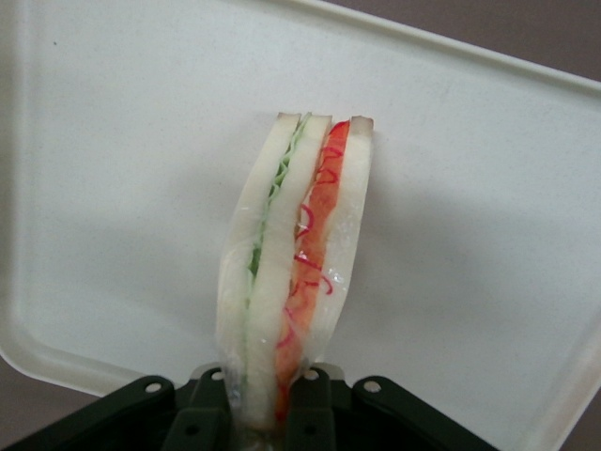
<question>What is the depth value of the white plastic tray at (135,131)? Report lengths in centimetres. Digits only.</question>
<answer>20.4</answer>
